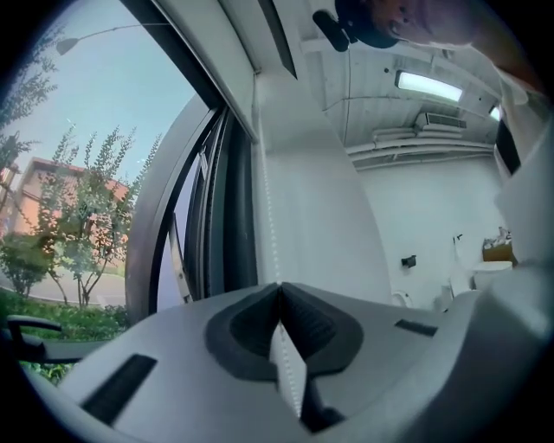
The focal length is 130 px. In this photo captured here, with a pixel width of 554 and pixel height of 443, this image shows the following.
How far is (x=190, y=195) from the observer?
30.3 cm

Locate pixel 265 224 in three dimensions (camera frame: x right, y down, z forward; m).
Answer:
(-0.025, 0.009, 0.262)

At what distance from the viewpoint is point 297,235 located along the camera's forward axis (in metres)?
0.235

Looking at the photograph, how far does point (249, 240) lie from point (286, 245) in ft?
0.221

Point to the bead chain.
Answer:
(269, 208)

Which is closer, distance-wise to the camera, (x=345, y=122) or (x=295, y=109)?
(x=295, y=109)

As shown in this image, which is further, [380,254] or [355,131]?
[355,131]

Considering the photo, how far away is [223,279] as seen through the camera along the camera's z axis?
0.193 m

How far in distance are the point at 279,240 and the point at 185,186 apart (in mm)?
292

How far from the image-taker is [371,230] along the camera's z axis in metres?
0.193

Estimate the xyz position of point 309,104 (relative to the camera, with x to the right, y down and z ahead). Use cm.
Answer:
(10.4, -37.9, 33.6)

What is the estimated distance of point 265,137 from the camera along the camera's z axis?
0.344 m

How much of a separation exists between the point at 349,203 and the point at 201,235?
0.859 ft

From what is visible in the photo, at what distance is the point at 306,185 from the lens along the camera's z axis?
258mm

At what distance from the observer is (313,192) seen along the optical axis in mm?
248

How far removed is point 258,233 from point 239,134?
0.283 meters

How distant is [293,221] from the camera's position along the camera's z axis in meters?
0.245

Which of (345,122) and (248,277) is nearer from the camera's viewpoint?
(248,277)
